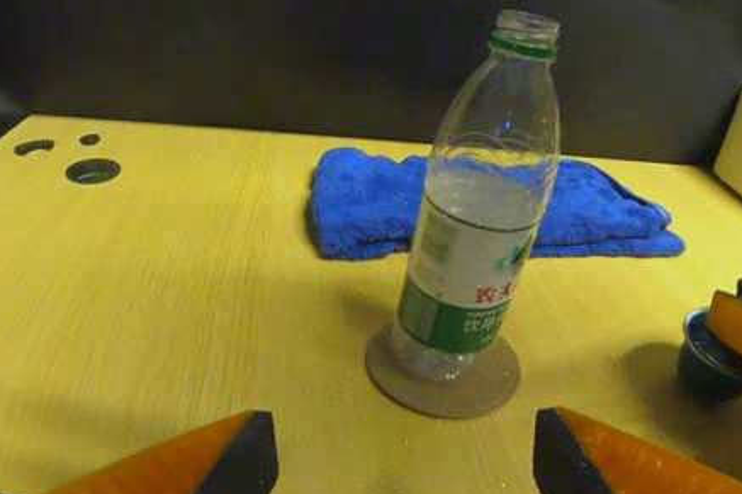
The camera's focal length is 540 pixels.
In the real world, how wide is the bottle at x=496, y=148?
A: 14.0 cm
B: 9.2 cm
C: 6.0 cm
Answer: C: 6.0 cm
Estimate the distance from the camera to the blue towel at x=367, y=190.
A: 46.6 cm
B: 99.0 cm
C: 22.0 cm
Answer: A: 46.6 cm
Distance between the blue towel at x=367, y=190 and the coaster at x=472, y=394 please
A: 44.0 cm
B: 22.0 cm
C: 11.0 cm
Answer: B: 22.0 cm
